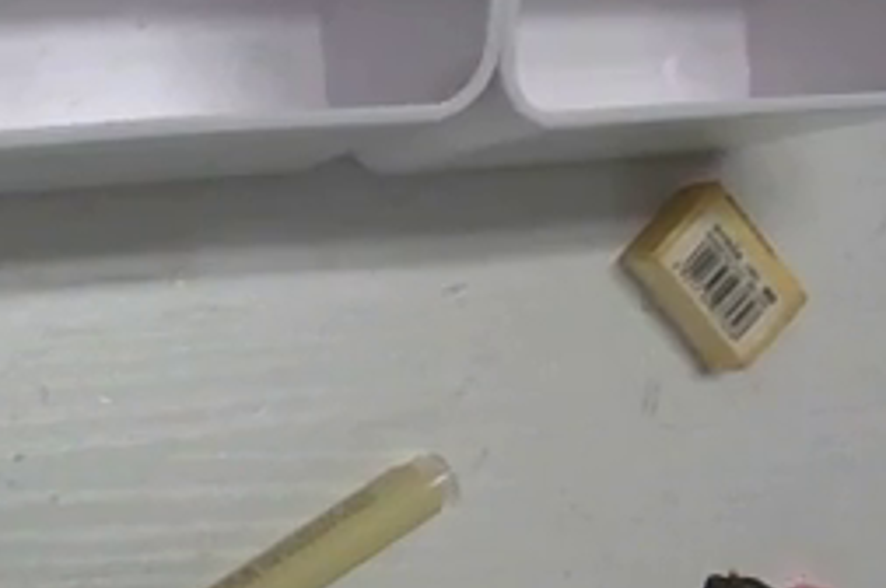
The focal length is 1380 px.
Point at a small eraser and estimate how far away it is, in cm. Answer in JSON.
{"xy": [702, 260], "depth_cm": 27.3}
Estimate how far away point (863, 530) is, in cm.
30.5
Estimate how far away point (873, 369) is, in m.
0.303
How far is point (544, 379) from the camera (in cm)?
27.6
